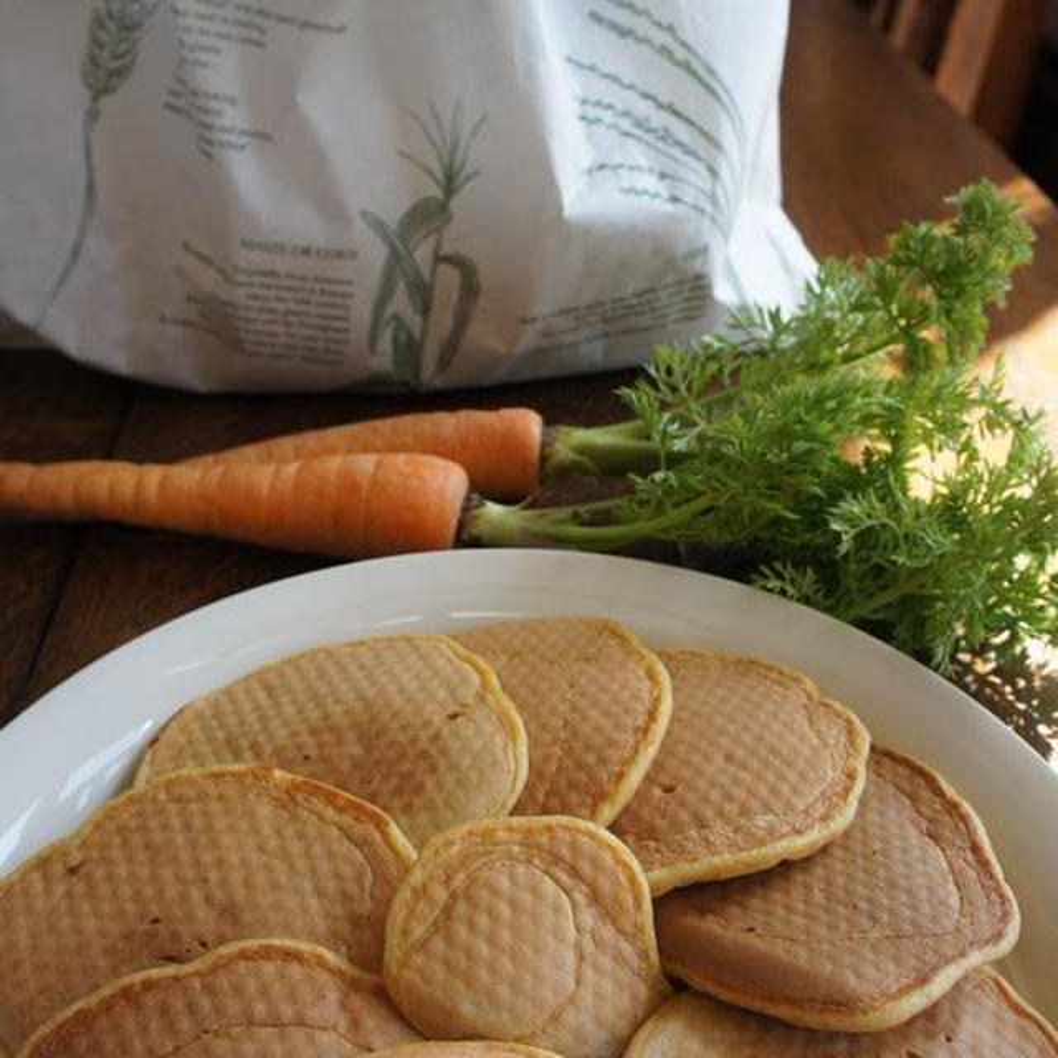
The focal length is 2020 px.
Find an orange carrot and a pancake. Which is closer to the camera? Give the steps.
Orange carrot: at (427, 432), depth ≈ 63.7 cm
Pancake: at (923, 1035), depth ≈ 45.1 cm
Compare the depths: 45.1 < 63.7
Closer: pancake
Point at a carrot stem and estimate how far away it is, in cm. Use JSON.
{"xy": [572, 524], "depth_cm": 59.8}
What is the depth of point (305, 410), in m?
0.668
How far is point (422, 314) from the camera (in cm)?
63.7
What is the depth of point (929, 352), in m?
0.582
